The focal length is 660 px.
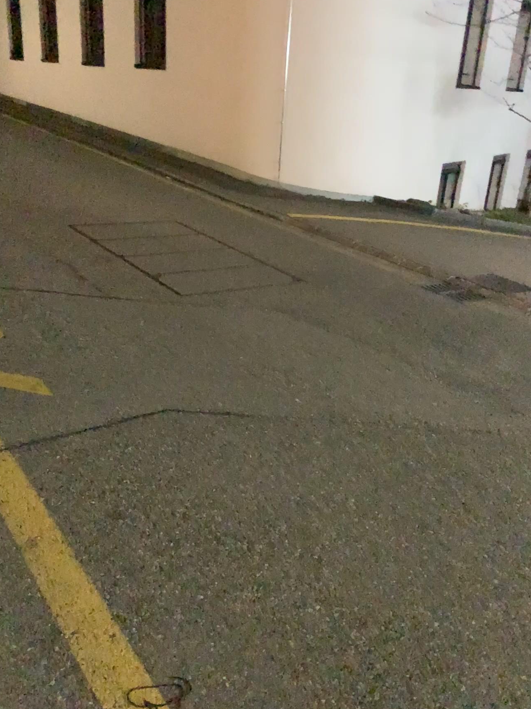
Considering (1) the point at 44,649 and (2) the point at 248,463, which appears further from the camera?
(2) the point at 248,463

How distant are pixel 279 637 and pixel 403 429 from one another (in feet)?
5.01

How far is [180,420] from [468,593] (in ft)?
4.96

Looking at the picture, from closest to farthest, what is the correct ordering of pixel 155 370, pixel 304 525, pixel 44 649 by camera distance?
pixel 44 649, pixel 304 525, pixel 155 370

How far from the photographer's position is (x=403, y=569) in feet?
7.57

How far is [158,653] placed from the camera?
6.21 ft

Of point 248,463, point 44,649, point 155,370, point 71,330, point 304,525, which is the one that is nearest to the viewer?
point 44,649

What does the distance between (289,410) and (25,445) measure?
4.12ft

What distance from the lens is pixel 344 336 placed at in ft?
14.4

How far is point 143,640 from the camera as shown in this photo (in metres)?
1.93

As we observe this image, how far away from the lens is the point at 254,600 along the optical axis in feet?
6.93

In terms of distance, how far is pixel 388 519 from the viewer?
2.58 m

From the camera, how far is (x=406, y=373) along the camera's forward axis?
3.93m

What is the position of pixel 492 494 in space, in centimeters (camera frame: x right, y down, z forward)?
(98, 60, 281)

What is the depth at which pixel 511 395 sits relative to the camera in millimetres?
3768

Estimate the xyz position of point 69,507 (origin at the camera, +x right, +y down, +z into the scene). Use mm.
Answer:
(-732, 568, 2449)

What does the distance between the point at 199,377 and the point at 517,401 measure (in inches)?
70.9

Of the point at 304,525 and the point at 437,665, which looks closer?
the point at 437,665

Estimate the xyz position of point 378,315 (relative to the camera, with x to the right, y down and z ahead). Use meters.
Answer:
(0.84, -0.29, 4.87)

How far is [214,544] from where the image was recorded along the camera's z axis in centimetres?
235

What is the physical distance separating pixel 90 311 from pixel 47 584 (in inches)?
97.7

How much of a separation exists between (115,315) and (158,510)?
6.84 feet
